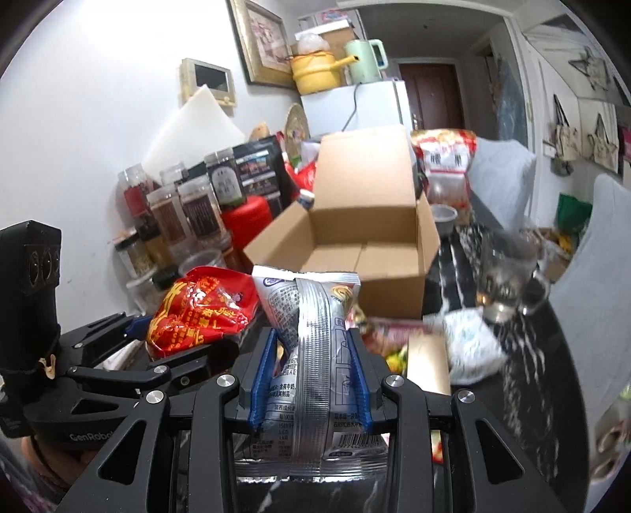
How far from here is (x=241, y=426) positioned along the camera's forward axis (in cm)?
6.4

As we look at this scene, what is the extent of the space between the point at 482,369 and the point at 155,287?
0.53 m

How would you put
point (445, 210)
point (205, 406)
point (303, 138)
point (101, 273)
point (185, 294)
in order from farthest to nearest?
1. point (303, 138)
2. point (445, 210)
3. point (101, 273)
4. point (185, 294)
5. point (205, 406)

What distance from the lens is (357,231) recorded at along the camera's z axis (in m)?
0.52

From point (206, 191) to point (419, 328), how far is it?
39.6 cm

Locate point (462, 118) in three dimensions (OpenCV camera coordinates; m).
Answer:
(2.317, -2.306, 2.637)

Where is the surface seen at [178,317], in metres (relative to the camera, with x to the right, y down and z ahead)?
(-0.084, 0.030, 0.136)

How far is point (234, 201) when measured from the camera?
0.43 meters

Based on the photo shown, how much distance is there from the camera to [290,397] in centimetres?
8.8

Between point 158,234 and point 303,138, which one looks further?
point 303,138

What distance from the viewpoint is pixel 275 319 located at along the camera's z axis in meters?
0.12

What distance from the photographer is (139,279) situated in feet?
1.27

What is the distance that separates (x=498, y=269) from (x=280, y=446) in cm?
29.5

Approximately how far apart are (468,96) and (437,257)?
11.888 ft

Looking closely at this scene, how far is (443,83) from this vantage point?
8.019 ft

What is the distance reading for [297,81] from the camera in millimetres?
927

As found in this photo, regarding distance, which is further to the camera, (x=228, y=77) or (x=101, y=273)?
(x=228, y=77)

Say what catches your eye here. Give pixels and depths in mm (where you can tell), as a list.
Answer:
- silver snack packet (311, 355): 98 mm
- glass mug (504, 276)
- red bag (196, 308): 138 mm
- box (355, 240): 533 mm
- white bag (469, 347): 217 mm
- dark marble table (524, 379)
